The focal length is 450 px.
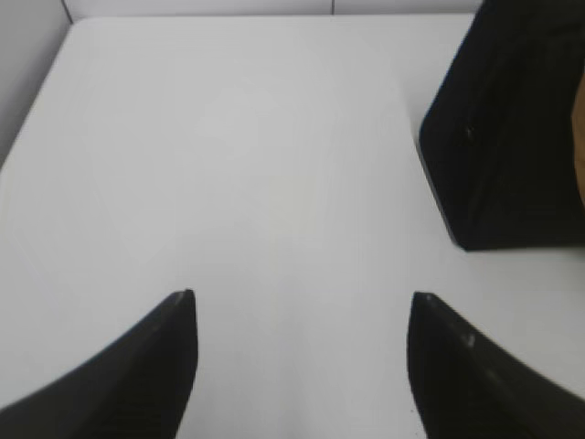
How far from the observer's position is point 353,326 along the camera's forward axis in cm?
35.3

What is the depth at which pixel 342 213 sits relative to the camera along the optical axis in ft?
1.398

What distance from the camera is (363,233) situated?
0.411 meters

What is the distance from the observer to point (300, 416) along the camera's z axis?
30.9cm

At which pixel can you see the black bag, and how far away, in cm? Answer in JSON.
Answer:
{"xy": [513, 118], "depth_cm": 32.1}

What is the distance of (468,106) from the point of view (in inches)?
14.50

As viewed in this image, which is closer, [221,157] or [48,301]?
[48,301]

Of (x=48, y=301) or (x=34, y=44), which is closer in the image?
(x=48, y=301)

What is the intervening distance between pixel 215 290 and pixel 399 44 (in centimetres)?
44.5

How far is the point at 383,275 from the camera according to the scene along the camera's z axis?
0.383 m

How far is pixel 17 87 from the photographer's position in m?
0.533

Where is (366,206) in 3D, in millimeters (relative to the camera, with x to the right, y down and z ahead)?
(72, 2, 433)

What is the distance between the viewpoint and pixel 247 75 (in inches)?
22.52

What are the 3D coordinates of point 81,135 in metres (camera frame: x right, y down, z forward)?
(-0.227, -0.074, 0.489)

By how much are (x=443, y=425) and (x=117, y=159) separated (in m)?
0.437

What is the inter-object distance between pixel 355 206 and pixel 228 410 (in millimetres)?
212

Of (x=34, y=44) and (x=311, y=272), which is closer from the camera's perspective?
(x=311, y=272)

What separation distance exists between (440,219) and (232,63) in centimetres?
33.7
